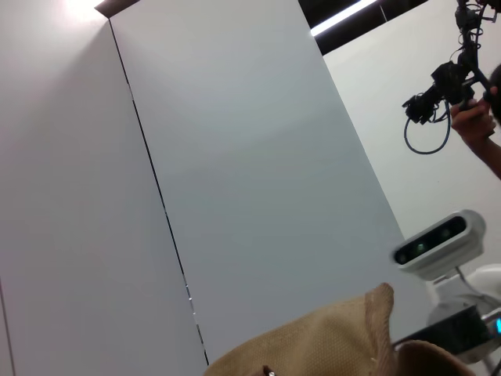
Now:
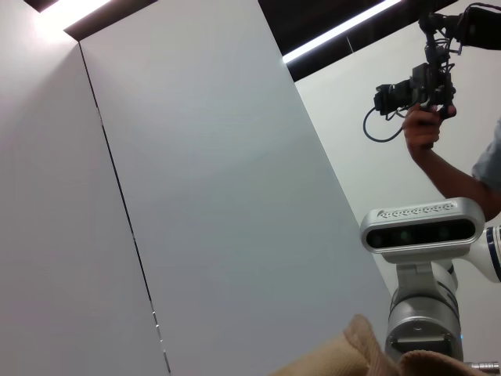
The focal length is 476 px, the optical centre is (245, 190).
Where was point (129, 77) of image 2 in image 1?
[158, 53]
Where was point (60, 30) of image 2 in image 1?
[91, 7]
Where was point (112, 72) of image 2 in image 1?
[141, 48]
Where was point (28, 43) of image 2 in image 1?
[60, 21]
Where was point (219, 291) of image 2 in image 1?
[247, 263]
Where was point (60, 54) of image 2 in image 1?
[91, 31]
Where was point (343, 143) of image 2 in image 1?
[374, 117]
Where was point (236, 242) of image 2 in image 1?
[264, 215]
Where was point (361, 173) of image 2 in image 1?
[393, 147]
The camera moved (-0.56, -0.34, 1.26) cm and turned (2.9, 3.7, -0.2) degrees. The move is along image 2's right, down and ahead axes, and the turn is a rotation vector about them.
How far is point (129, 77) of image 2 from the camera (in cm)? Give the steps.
Same point in image 1: (158, 53)
Lens distortion: small
Corrected for the turn = (158, 53) rotated by (-2.9, -3.7, 0.2) degrees = (128, 77)
Disparity in x = 128 - 129 = -1 px, too small to triangulate
Depth by eye ~ 101.7 cm
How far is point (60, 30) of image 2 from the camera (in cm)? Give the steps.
Same point in image 1: (91, 7)
Lens distortion: small
Corrected for the turn = (91, 7) rotated by (-2.9, -3.7, 0.2) degrees = (60, 30)
Disparity in x = 60 - 60 = 0 px, too small to triangulate
Depth by eye ~ 102.7 cm
